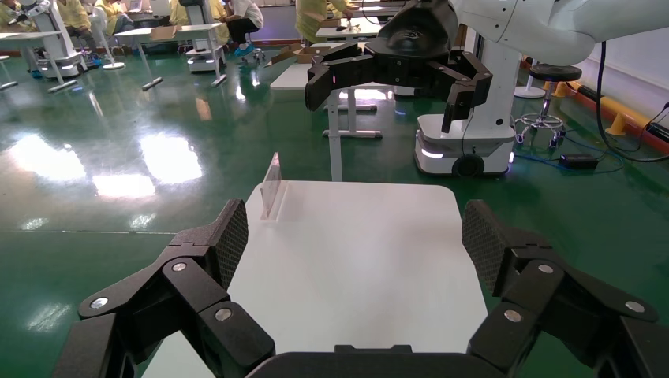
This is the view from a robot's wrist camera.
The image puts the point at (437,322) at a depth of 61 cm.
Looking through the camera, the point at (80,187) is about 235 cm away.
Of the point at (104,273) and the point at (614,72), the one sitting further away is the point at (614,72).
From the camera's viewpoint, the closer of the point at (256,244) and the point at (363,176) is the point at (256,244).
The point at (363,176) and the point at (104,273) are 160 cm apart.
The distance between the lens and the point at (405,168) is 246 cm.
